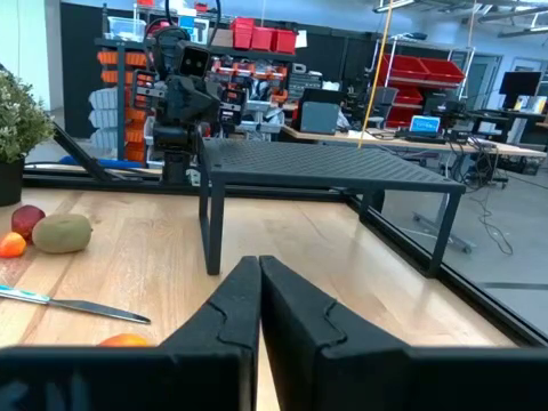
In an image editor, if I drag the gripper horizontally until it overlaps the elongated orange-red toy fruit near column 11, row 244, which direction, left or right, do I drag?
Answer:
left
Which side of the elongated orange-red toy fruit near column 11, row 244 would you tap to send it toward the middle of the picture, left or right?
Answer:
left
